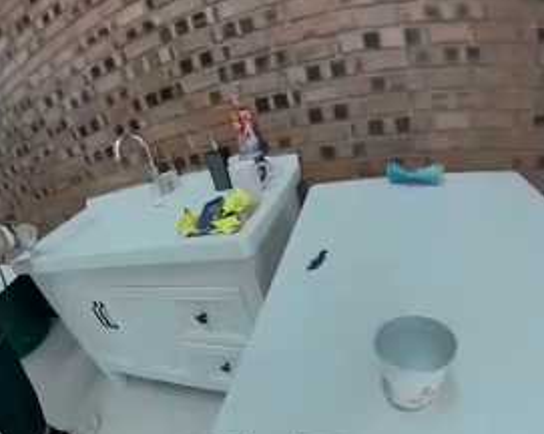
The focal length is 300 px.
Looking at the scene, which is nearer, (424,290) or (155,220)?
(424,290)

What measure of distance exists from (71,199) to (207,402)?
45.96 inches

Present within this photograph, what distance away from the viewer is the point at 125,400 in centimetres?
115.9

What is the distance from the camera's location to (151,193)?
1177 mm

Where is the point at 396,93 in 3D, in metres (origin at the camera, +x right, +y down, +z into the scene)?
(0.354, -0.368, 0.851)

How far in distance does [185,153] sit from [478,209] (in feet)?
3.10

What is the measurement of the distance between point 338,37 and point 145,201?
871mm

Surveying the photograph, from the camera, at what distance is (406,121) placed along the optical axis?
87.8cm

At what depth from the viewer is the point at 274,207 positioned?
2.503 ft

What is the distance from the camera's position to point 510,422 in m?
0.21

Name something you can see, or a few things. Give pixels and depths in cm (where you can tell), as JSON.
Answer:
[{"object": "table", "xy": [512, 296], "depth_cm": 36.6}, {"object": "cup", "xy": [414, 364]}]

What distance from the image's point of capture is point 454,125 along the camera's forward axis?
83.8cm

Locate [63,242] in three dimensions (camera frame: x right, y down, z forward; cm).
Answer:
(-77.3, 6.3, 100.4)

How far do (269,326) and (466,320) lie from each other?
279 mm

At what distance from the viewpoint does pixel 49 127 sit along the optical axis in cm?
120.9

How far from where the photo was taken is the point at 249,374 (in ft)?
1.16

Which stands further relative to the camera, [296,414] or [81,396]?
[81,396]
